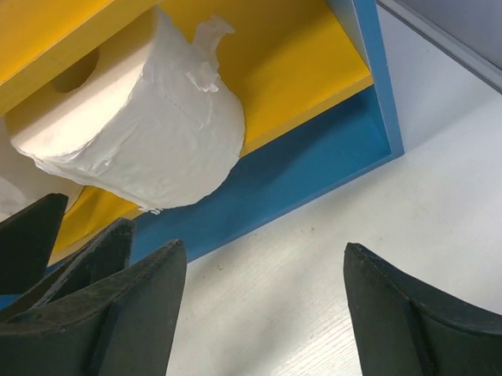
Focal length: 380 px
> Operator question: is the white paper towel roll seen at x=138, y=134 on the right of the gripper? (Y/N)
N.
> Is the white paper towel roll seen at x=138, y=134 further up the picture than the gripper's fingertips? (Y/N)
Y.
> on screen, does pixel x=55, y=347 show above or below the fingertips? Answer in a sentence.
In the picture, pixel x=55, y=347 is below the fingertips.
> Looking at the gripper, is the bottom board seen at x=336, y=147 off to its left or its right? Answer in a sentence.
That's right.
